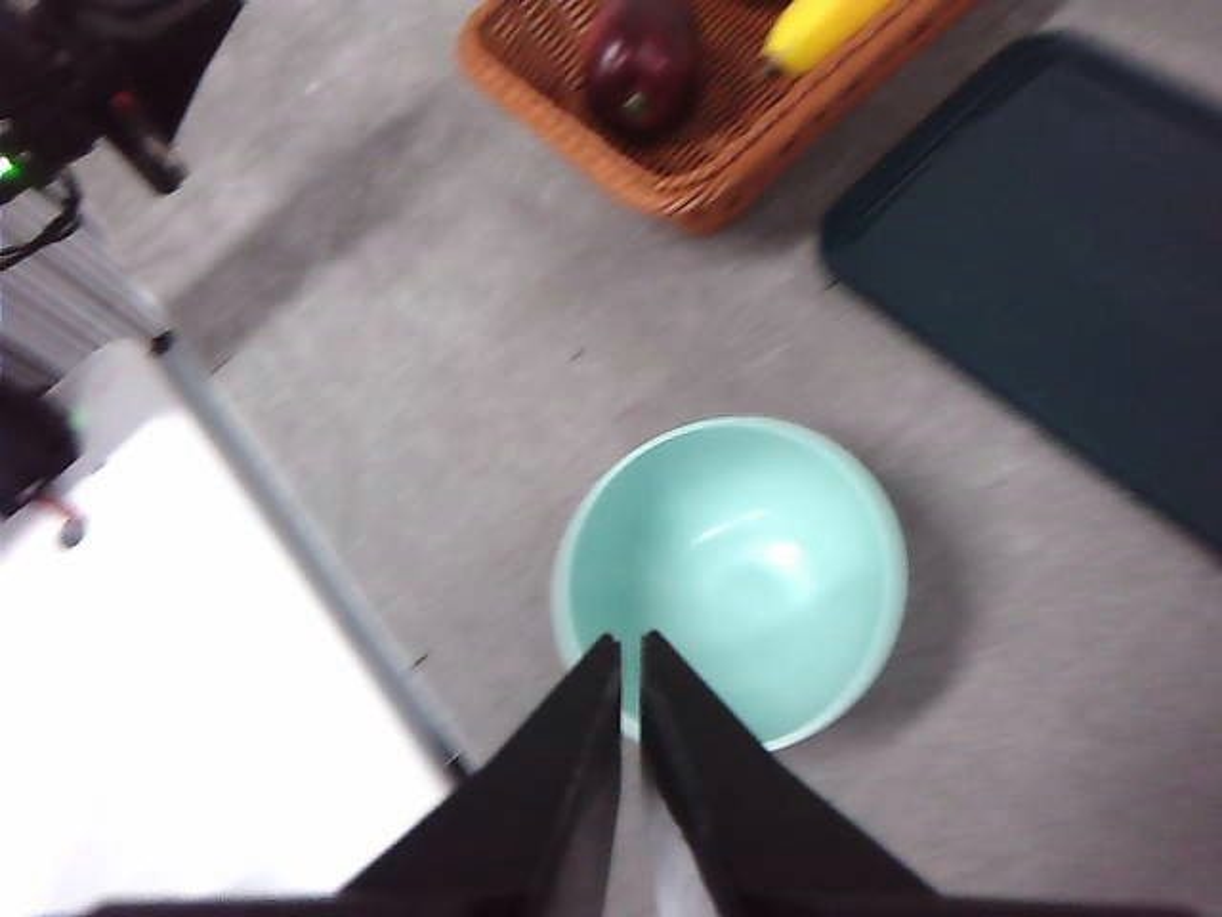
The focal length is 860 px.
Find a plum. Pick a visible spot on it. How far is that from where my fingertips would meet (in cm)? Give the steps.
Where the fingertips would meet: at (633, 662), depth ≈ 12.3 cm
Plum: at (638, 58), depth ≈ 40.2 cm
Ahead = object depth - fingertip depth = 40.2 - 12.3 = 27.9 cm
Right of the fingertips ≈ 0.5 cm
Down from the fingertips ≈ -21.5 cm
Total distance = sqrt(ahead^2 + right^2 + down^2) = sqrt(27.9^2 + 0.5^2 + (-21.5)^2) = 35.2 cm
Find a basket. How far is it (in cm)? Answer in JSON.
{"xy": [728, 188], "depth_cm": 36.1}
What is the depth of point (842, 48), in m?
0.366
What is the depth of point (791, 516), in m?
0.340
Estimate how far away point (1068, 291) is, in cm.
36.0
